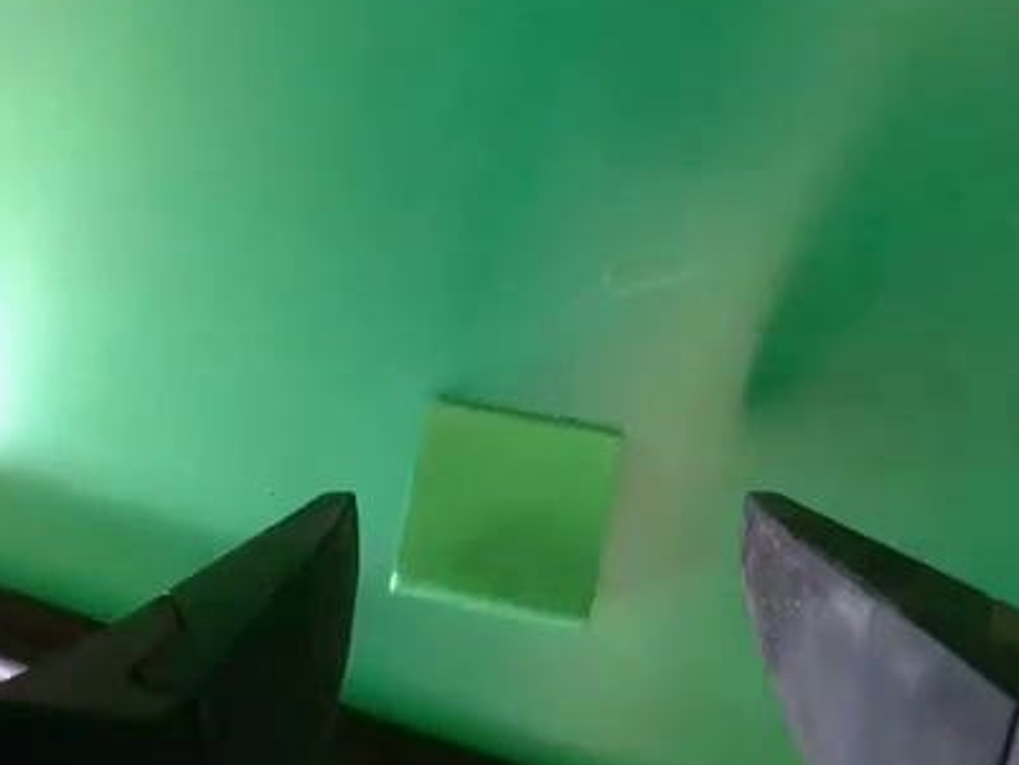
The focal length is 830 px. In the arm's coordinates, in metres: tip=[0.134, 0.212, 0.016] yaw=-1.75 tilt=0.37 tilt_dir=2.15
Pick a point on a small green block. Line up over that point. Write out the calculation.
Small green block: pixel (509, 517)
Going straight down, the gripper lands at: (584, 452)
Offset right in the image: about -0.010 m
Offset up in the image: about -0.008 m
Image right, in the arm's axes = (cos(yaw), sin(yaw)) = (cos(-1.75), sin(-1.75)) = (-0.178, -0.984)
Image up, in the arm's axes = (-sin(yaw), cos(yaw)) = (0.984, -0.178)
Move = offset right * image right + offset up * image up = -0.010 * (-0.178, -0.984) + (-0.008) * (0.984, -0.178) = (-0.006, 0.011) m
New position = tip + move = (0.134, 0.212) + (-0.006, 0.011) = (0.128, 0.223) m
Distance to move = sqrt((-0.006)^2 + 0.011^2) = 0.013 m
Already lined up (within 0.02 m)? 0.013 < 0.02, so yes
